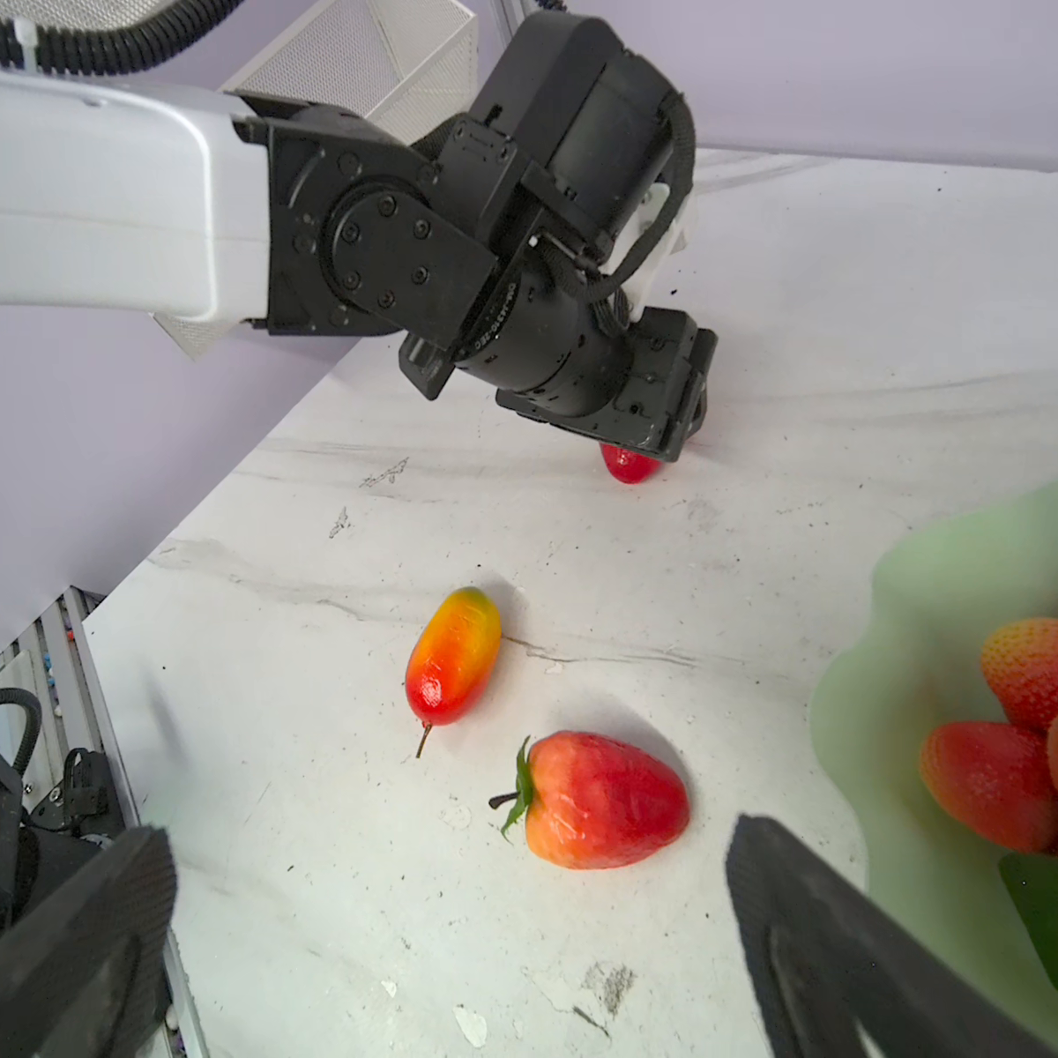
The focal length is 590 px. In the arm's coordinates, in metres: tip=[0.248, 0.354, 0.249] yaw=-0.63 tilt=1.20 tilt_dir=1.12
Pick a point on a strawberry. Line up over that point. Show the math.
Strawberry: pixel (1056, 663)
Where the gripper would land: (665, 966)
Gap right in the image ≈ 0.154 m
Gap up in the image ≈ 0.066 m
Image right, in the arm's axes = (cos(yaw), sin(yaw)) = (cos(-0.63), sin(-0.63)) = (0.808, -0.589)
Image up, in the arm's axes = (-sin(yaw), cos(yaw)) = (0.589, 0.808)
Move = gap right · image right + gap up · image up = 0.154 · (0.808, -0.589) + 0.066 · (0.589, 0.808) = (0.163, -0.037) m
Goal = tip + move = (0.248, 0.354) + (0.163, -0.037) = (0.411, 0.317) m
Distance to move = √(0.163² + (-0.037)²) = 0.167 m
Lined up before moving (within 0.02 m)? 0.167 ≥ 0.02, so no
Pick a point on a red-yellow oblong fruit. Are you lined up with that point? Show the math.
Red-yellow oblong fruit: pixel (450, 663)
Where the gripper would land: (665, 966)
Gap right in the image ≈ -0.079 m
Gap up in the image ≈ 0.129 m
Image right, in the arm's axes = (cos(yaw), sin(yaw)) = (cos(-0.63), sin(-0.63)) = (0.808, -0.589)
Image up, in the arm's axes = (-sin(yaw), cos(yaw)) = (0.589, 0.808)
Move = gap right · image right + gap up · image up = -0.079 · (0.808, -0.589) + 0.129 · (0.589, 0.808) = (0.012, 0.151) m
Goal = tip + move = (0.248, 0.354) + (0.012, 0.151) = (0.260, 0.505) m
Distance to move = √(0.012² + 0.151²) = 0.151 m
Lined up (within 0.02 m)? 0.151 ≥ 0.02, so no
